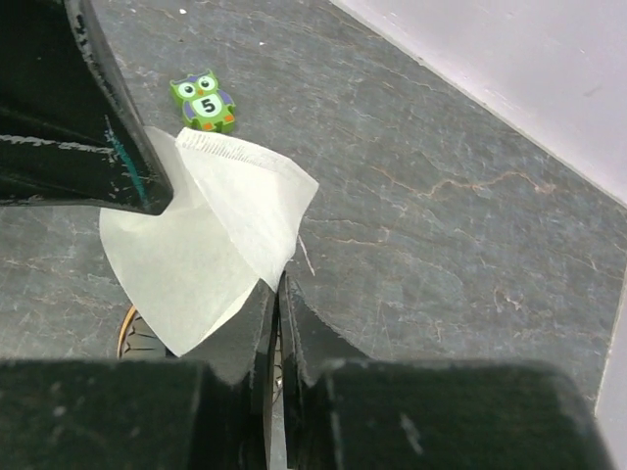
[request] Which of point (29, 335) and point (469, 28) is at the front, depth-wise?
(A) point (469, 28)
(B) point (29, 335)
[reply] B
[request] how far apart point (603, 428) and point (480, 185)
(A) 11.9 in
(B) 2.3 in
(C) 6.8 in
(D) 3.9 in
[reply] A
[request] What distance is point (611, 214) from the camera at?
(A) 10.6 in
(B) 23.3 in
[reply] B
